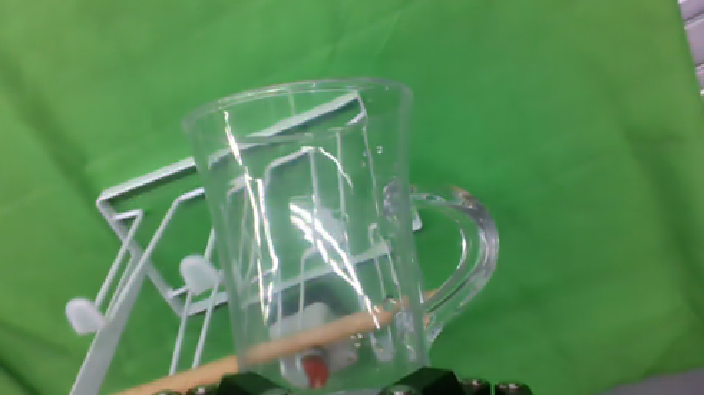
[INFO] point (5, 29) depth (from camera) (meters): 0.45
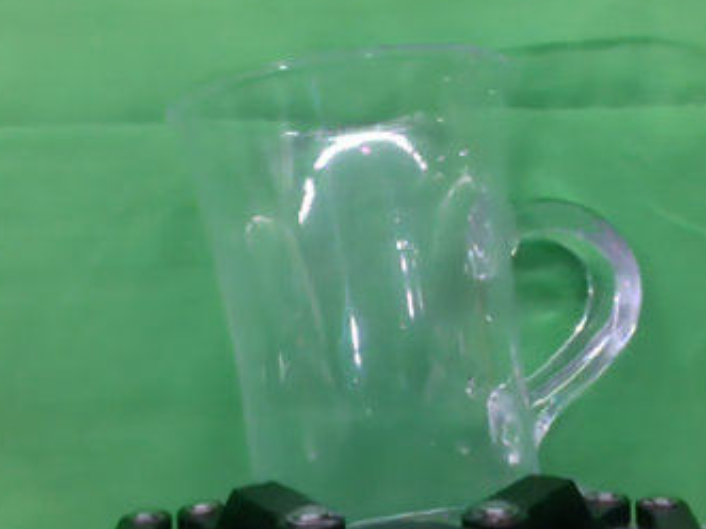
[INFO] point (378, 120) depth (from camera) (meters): 0.29
